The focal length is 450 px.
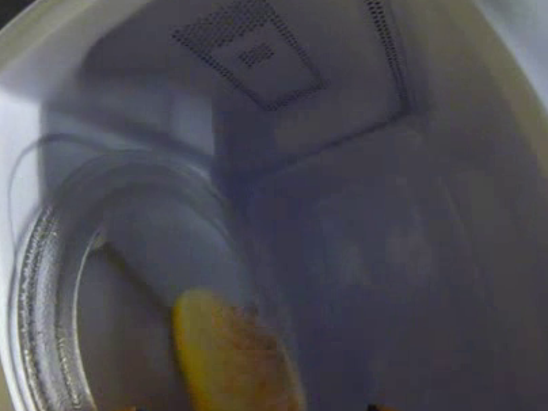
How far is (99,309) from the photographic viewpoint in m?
0.167

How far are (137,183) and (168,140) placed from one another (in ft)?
0.150

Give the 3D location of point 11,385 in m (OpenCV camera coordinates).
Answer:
(-0.092, 0.070, 0.118)

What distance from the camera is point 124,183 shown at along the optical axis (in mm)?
209

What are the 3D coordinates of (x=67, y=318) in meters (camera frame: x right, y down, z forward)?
(-0.080, 0.049, 0.150)

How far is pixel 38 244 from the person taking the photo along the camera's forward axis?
152 mm

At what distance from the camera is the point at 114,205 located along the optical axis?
199mm

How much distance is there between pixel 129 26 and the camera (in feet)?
0.504

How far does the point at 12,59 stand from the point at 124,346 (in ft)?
0.477

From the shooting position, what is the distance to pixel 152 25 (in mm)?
160

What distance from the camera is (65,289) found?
0.509 ft

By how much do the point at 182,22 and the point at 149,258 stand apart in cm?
12.9

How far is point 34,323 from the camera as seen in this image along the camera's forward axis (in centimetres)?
13.7

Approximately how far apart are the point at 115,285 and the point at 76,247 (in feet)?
0.092

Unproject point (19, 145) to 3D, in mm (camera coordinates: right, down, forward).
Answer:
(-106, -31, 158)

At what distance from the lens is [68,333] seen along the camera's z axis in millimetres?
148

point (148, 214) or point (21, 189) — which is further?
point (148, 214)

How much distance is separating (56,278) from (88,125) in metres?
0.088

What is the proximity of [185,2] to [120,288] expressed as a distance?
0.142 metres
